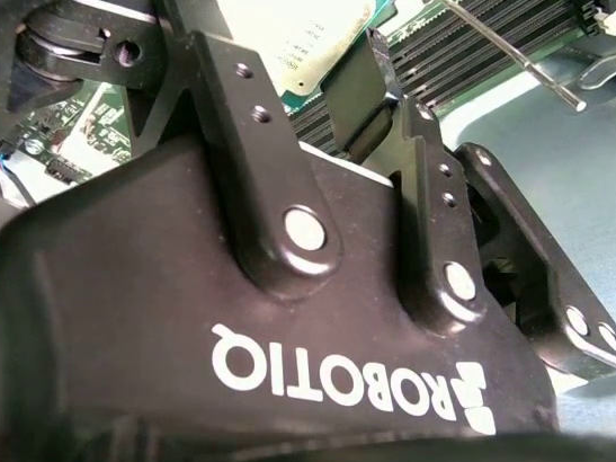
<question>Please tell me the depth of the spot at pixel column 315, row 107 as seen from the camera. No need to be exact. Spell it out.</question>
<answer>Twenty centimetres.</answer>
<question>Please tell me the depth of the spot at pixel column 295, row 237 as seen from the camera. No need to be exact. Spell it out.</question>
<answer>Seven centimetres.</answer>
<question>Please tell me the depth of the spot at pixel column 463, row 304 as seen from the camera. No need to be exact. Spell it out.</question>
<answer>Eight centimetres.</answer>
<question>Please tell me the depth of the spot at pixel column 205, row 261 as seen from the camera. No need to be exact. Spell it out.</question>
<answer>Seven centimetres.</answer>
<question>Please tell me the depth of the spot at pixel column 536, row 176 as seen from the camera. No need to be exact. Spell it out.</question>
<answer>Eighteen centimetres.</answer>
